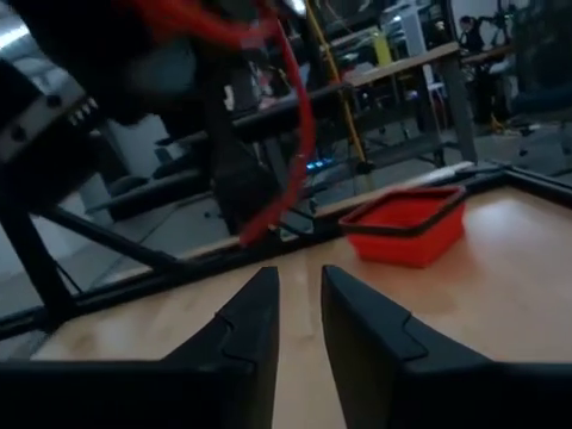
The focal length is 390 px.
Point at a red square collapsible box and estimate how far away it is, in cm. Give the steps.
Position in the image: (403, 228)
Opposite edges: (342, 227), (462, 227)
Apparent span = 462 - 342 = 120 px
Actual span ≈ 13.5 cm
Distance = focal length × actual span / apparent span = 390 × 13.5 / 120 = 43.9 cm
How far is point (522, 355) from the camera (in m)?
0.259
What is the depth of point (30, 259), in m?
0.623
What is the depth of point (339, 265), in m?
0.495
